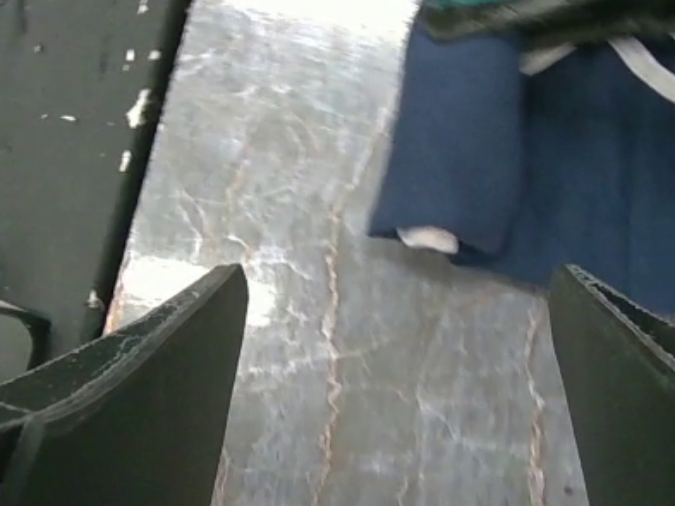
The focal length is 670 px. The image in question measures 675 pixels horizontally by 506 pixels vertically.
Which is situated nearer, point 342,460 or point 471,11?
point 471,11

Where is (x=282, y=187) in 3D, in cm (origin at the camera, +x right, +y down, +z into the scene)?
(-1.8, -2.2, 22.4)

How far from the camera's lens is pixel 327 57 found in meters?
0.222

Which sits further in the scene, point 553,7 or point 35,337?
point 35,337

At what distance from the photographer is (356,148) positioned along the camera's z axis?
222mm

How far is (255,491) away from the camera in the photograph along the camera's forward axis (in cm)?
22.6

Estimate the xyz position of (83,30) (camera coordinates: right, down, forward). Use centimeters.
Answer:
(-8.4, -7.4, 22.5)

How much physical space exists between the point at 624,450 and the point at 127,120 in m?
0.183

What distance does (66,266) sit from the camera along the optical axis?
227mm

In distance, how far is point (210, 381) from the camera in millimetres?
129

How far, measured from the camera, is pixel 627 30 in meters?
0.179

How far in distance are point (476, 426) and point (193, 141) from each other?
132 mm

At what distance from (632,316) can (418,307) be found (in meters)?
0.114

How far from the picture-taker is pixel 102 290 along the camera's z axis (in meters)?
0.227

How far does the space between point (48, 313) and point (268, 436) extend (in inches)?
3.19

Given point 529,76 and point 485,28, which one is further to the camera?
point 529,76

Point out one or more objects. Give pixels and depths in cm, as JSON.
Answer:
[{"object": "underwear", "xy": [581, 163], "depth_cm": 21.0}]

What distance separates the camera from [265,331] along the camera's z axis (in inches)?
8.85
